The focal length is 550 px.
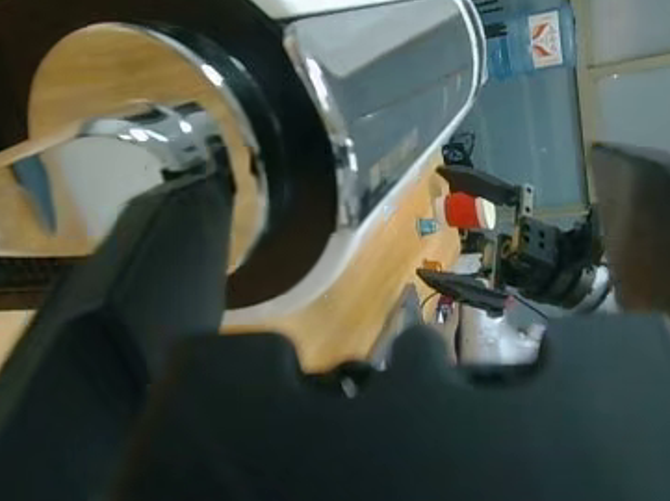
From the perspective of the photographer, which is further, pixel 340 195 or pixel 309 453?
pixel 340 195

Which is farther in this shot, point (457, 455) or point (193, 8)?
point (193, 8)

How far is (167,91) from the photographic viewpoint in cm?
12.5

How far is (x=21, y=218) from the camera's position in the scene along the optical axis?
126 mm

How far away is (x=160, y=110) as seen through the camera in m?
0.12

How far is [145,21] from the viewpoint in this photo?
12.8 centimetres

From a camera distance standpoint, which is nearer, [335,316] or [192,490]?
[192,490]

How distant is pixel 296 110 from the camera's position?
124mm

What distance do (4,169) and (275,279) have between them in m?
0.06

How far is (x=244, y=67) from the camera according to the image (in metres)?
0.12

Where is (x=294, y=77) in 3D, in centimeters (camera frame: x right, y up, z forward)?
(-0.9, 3.8, 12.1)

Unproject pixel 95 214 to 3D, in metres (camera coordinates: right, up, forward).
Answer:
(-0.051, 0.008, 0.124)

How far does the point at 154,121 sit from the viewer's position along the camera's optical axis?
0.12 m

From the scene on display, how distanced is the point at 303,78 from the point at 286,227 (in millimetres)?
38

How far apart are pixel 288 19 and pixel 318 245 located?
0.05 meters

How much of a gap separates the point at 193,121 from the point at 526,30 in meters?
2.19

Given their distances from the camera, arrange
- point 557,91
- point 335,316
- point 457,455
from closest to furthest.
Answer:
1. point 457,455
2. point 335,316
3. point 557,91

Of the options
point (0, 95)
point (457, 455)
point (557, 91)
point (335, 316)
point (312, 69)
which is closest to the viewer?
point (457, 455)

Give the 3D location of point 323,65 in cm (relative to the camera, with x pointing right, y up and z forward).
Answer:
(-0.3, 4.2, 12.3)

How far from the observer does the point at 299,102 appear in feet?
0.41

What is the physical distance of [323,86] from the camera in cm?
12.1

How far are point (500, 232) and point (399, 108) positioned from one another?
0.33m

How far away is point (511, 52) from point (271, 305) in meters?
2.17
